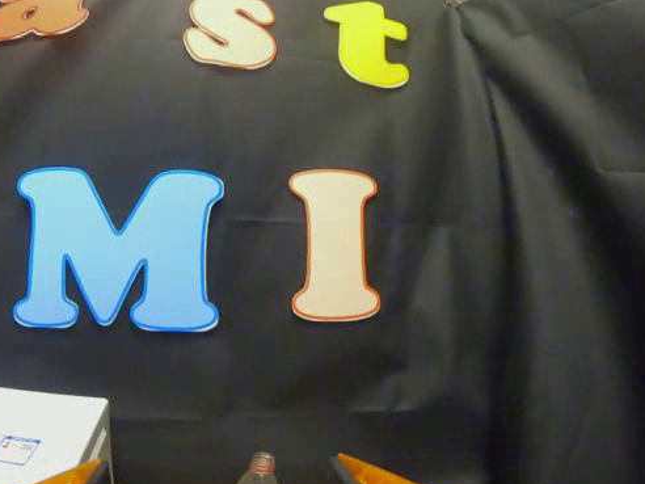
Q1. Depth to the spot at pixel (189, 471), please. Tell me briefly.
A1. Close to 0.587 meters.

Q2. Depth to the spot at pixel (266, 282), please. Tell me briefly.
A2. Close to 0.682 meters.

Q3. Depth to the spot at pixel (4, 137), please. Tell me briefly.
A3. Close to 0.532 meters.

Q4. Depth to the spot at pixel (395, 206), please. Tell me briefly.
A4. Close to 0.781 meters.

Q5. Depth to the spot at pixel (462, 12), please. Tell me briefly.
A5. Close to 0.896 meters.

